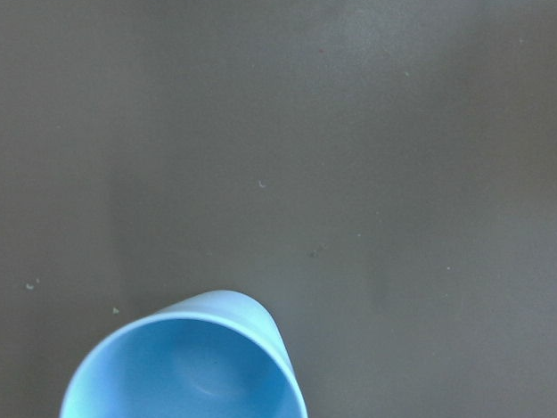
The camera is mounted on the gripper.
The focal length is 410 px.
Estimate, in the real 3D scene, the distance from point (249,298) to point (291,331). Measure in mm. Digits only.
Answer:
27
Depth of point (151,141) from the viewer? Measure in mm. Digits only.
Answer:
210
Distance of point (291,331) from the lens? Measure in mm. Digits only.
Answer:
209
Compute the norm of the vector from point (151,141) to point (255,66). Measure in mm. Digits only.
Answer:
65
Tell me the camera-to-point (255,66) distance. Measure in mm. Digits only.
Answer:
209
